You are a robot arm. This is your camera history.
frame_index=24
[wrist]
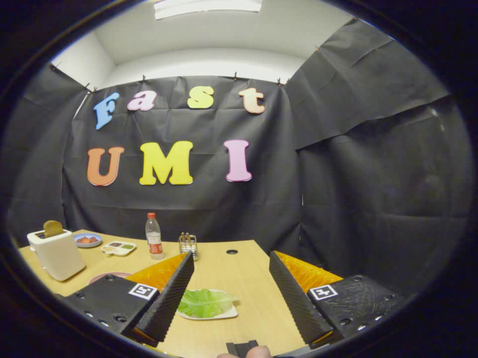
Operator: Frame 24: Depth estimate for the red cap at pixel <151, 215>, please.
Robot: 22 inches.
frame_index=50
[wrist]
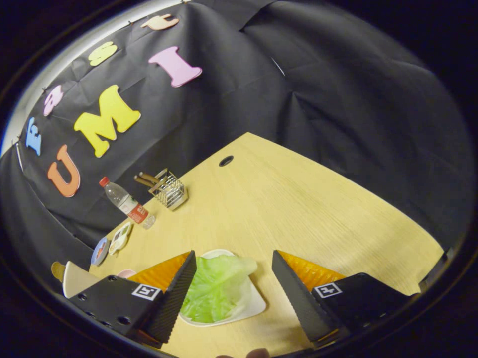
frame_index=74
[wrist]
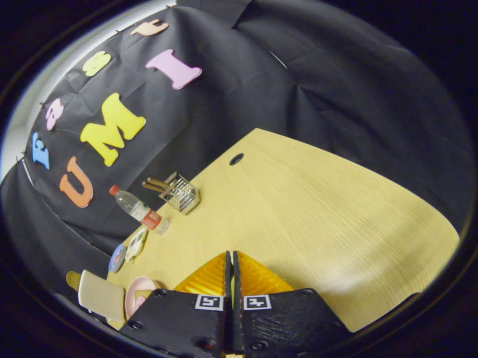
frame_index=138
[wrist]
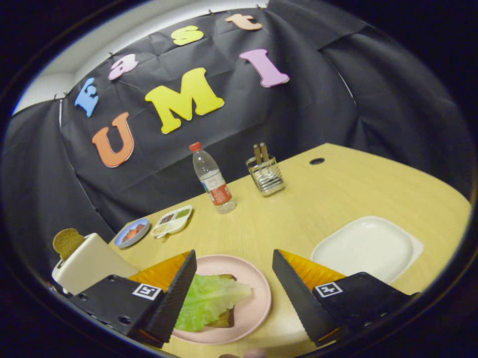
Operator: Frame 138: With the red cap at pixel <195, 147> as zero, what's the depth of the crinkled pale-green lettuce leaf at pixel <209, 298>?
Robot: -10 inches.
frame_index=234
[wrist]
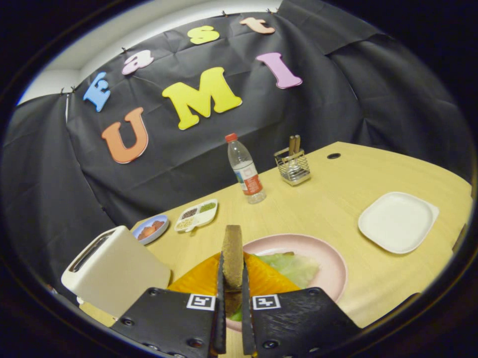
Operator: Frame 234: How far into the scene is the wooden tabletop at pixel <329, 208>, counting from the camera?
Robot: 12 inches.
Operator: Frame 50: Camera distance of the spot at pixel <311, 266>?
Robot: 4 inches.
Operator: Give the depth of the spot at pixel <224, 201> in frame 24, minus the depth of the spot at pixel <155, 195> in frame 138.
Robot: 8 inches.
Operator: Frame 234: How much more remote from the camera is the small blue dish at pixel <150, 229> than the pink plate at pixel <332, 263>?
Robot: 14 inches.
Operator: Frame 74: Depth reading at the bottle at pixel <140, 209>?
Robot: 16 inches.
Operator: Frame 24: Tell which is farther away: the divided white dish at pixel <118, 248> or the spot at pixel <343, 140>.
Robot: The spot at pixel <343, 140>.
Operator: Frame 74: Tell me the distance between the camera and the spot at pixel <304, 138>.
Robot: 32 inches.
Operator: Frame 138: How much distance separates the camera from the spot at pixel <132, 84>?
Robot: 24 inches.
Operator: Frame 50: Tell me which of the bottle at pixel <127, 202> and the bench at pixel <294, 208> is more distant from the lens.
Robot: The bottle.
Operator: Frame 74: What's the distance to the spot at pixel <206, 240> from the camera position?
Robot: 12 inches.
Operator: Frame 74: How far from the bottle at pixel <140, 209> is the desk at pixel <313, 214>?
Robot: 18 inches.
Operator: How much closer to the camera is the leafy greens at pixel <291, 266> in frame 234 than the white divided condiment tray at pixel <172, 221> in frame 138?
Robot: 13 inches.
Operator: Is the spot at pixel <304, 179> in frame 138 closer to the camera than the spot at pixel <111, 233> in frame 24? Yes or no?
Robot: Yes.
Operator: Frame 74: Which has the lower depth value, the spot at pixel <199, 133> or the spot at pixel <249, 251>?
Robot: The spot at pixel <249, 251>.
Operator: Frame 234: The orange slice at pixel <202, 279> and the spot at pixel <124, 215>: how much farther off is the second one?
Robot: 27 inches.
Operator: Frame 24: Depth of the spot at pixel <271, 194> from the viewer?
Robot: 41 inches.
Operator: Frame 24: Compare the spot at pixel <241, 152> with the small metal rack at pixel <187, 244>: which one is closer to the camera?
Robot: The small metal rack at pixel <187, 244>.
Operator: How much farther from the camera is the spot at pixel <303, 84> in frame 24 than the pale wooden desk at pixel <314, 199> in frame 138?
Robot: 22 inches.
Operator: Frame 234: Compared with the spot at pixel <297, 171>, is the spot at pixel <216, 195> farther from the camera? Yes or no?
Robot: Yes.
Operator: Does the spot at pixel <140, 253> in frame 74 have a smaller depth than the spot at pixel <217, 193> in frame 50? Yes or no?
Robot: No.
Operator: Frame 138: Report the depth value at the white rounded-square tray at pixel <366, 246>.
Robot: 6 inches.
